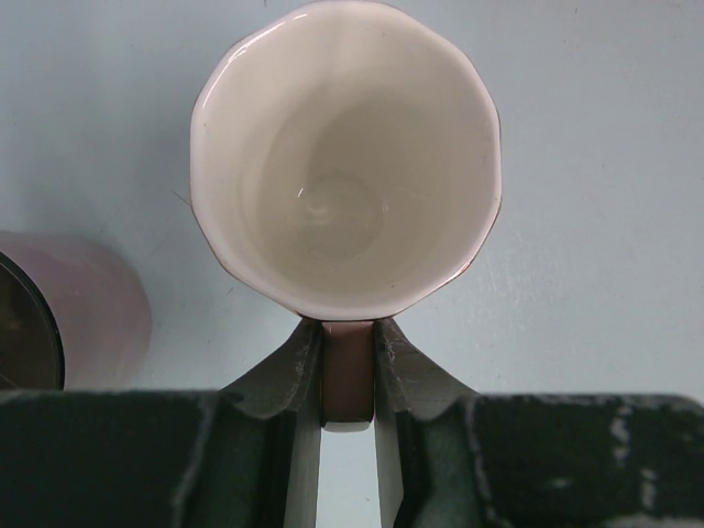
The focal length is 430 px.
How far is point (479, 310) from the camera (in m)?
0.236
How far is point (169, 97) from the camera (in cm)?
21.3
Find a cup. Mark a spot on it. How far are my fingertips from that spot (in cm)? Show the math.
Where the fingertips would meet: pixel (350, 318), depth ~ 14.9 cm
Cup: pixel (345, 171), depth ~ 19.2 cm
Ahead = object depth - fingertip depth = 19.2 - 14.9 = 4.3 cm
Right of the fingertips ~ -0.3 cm
Down from the fingertips ~ -6.1 cm
Distance = sqrt(ahead**2 + right**2 + down**2) = sqrt(4.3**2 + (-0.3)**2 + (-6.1)**2) = 7.5 cm
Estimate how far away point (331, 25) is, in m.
0.117
